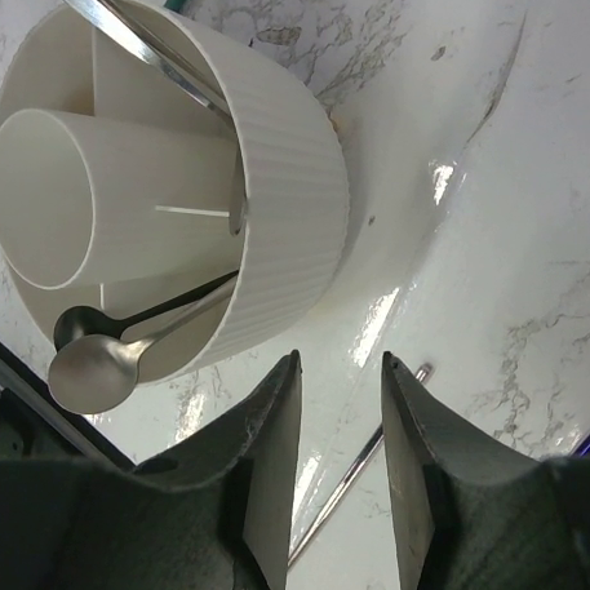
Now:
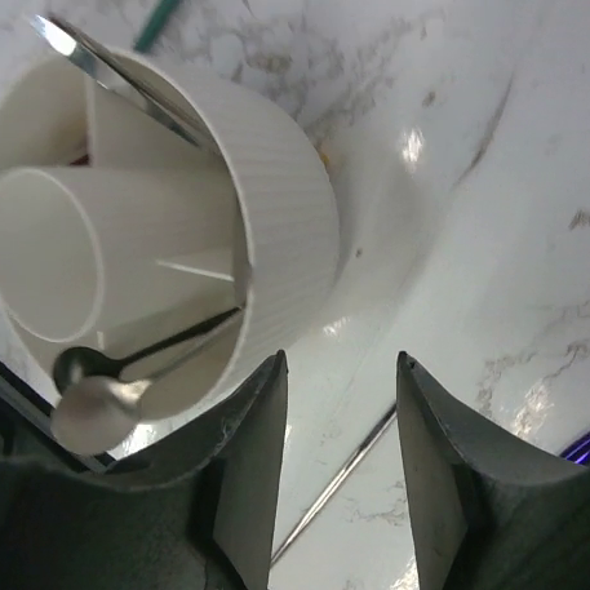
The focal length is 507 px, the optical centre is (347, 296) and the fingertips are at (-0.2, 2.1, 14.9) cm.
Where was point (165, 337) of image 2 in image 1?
[167, 299]
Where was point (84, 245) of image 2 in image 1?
[81, 187]
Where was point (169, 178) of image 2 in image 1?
[173, 136]
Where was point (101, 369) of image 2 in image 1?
[102, 329]
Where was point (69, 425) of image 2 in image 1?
[64, 381]
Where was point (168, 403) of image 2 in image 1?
[167, 363]
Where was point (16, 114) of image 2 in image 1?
[29, 76]
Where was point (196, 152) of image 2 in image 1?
[205, 117]
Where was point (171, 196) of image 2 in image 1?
[172, 150]
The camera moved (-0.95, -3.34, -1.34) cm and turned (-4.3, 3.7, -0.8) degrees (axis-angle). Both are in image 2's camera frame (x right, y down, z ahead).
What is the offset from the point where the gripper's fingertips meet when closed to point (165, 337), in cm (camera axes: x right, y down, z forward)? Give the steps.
Match in image 1: (167, 299)
Lens distortion: small
With the camera's turn undone = (167, 299) rotated by (4.3, -3.7, 0.8) degrees = (129, 258)
Parallax in y = 258 - 337 = -79 px
Pixels from centre = 258 - 296 = -38 px
Depth = (focal length * move down - pixels from centre * move ahead) / parallax = (507 * (-3.34) - (-38) * (-1.34)) / (-79) = (-1693.38 - 50.92) / (-79) = -1744.3 / (-79) = 22.1 cm
Right of the camera = (x - centre x) * depth / focal length = (165 - 347) * 22.1 / 507 = -7.9 cm
Down from the camera = (y - centre y) * depth / focal length = (337 - 296) * 22.1 / 507 = 1.8 cm
Offset = (right, down, depth) - fingertips = (-7.9, 1.8, 22.1) - (-0.2, 2.1, 14.9) = (-7.7, -0.3, 7.2) cm
Is that point where the fingertips would close? no
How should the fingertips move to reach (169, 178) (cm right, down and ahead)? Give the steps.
Match in image 1: (173, 136)
Lens distortion: small
With the camera's turn undone = (173, 136) rotated by (4.3, -3.7, 0.8) degrees = (133, 86)
Parallax in y = 86 - 178 = -92 px
Pixels from centre = 86 - 296 = -210 px
Depth = (focal length * move down - pixels from centre * move ahead) / parallax = (507 * (-3.34) - (-210) * (-1.34)) / (-92) = (-1693.38 - 281.4) / (-92) = -1974.78 / (-92) = 21.5 cm
Right of the camera = (x - centre x) * depth / focal length = (169 - 347) * 21.5 / 507 = -7.5 cm
Down from the camera = (y - centre y) * depth / focal length = (178 - 296) * 21.5 / 507 = -5.0 cm
Offset = (right, down, depth) - fingertips = (-7.5, -5.0, 21.5) - (-0.2, 2.1, 14.9) = (-7.3, -7.1, 6.6) cm
Is that point where the fingertips would close? no
